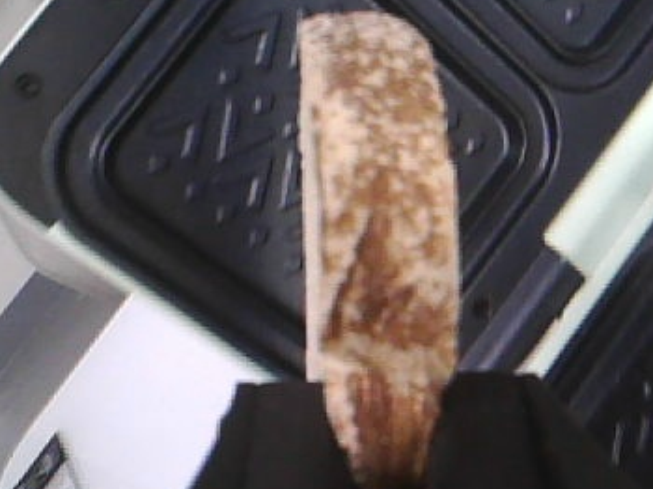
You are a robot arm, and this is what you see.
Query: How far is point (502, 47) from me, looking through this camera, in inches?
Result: The depth is 11.5 inches.
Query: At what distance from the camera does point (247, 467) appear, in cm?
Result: Its depth is about 9.3 centimeters.
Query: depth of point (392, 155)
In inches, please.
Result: Its depth is about 4.3 inches.
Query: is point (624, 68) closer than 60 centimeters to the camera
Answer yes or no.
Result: yes
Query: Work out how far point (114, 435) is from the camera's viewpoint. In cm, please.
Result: That's 61.8 centimeters.
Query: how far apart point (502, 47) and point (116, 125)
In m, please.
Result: roughly 0.124 meters
